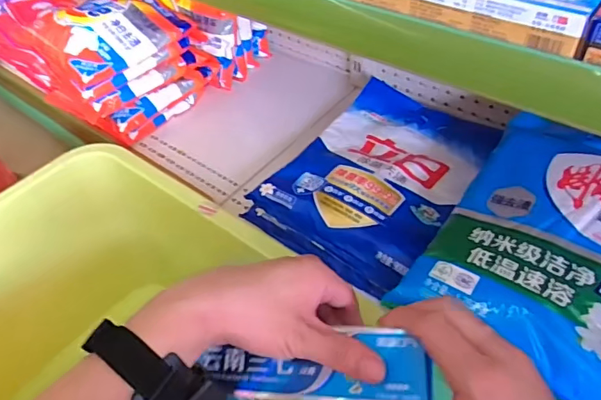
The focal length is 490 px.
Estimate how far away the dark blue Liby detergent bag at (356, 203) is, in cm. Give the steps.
Opposite edges: (409, 97), (302, 254)
True size ≈ 27.1 cm
Size in pixels = √((409 - 302)² + (254 - 97)²) = 190 px
Depth = focal length × true size / size in pixels = 490 × 27.1 / 190 = 69.9 cm
